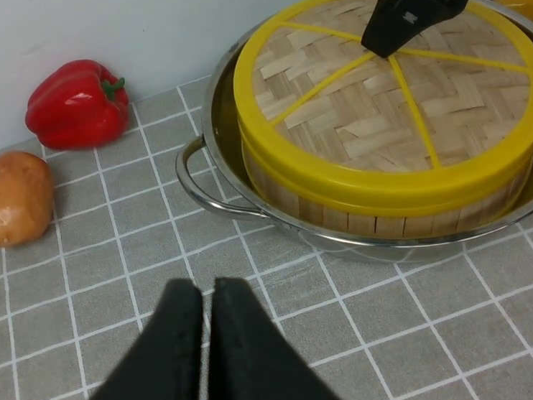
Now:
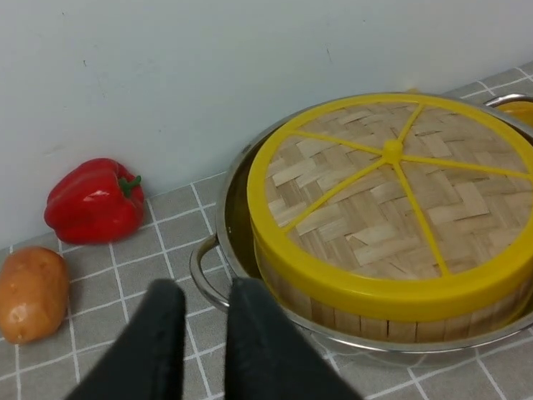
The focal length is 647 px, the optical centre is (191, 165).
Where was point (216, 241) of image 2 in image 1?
[203, 142]
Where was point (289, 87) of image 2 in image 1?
out of view
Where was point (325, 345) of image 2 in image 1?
[311, 242]
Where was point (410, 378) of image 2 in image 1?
[396, 273]
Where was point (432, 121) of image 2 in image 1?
hidden
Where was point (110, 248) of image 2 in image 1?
[94, 153]
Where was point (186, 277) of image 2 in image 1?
[173, 181]
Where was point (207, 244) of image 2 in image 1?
[193, 145]
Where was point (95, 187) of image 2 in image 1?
[77, 90]
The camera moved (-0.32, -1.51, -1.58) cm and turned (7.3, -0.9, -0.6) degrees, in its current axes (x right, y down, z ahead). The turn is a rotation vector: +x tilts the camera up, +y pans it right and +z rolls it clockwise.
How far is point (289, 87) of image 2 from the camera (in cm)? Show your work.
In image 1: out of view, so can't triangulate
Depth by eye: about 64.3 cm
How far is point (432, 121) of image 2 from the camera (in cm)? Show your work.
In image 1: hidden, so can't triangulate
Depth by eye: about 53.7 cm
